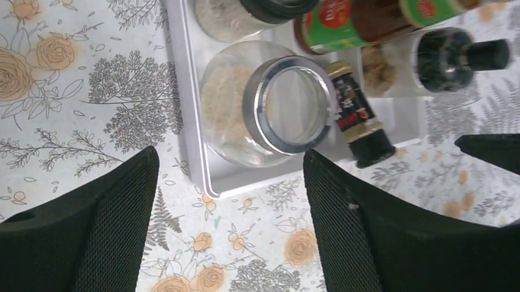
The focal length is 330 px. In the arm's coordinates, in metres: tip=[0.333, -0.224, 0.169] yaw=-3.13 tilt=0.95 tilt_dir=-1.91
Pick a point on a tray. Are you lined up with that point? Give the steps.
Tray: at (224, 179)
Going straight down, the gripper lands at: (158, 132)
Offset right in the image ≈ 0.063 m
Offset up in the image ≈ -0.047 m
Image right, in the arm's axes = (cos(yaw), sin(yaw)) = (cos(-3.13), sin(-3.13)) = (-1.000, -0.012)
Image up, in the arm's axes = (-sin(yaw), cos(yaw)) = (0.012, -1.000)
Move = offset right * image right + offset up * image up = 0.063 * (-1.000, -0.012) + (-0.047) * (0.012, -1.000) = (-0.064, 0.046) m
Target = tip + move = (0.333, -0.224) + (-0.064, 0.046) = (0.269, -0.178) m
Length of the move = sqrt((-0.064)^2 + 0.046^2) = 0.079 m
Lined up (within 0.02 m)? 0.079 >= 0.02, so no
